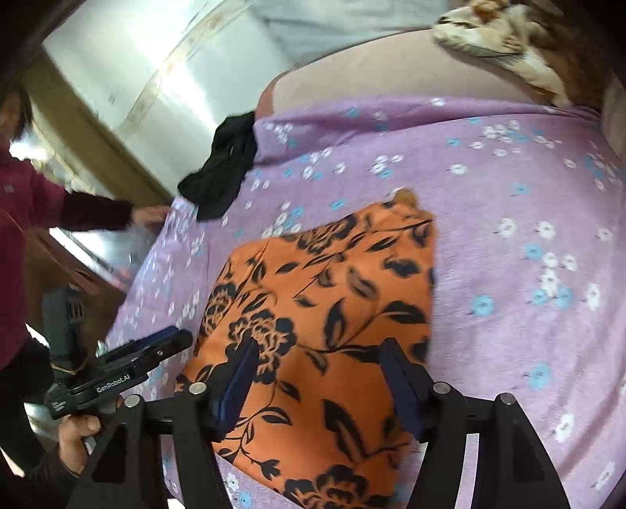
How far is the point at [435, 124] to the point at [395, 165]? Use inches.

5.5 inches

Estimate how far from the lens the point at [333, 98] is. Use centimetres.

42.6 centimetres

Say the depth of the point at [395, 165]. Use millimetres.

362 millimetres

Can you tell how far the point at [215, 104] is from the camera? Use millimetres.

750 millimetres

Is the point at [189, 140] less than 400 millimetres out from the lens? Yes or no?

No

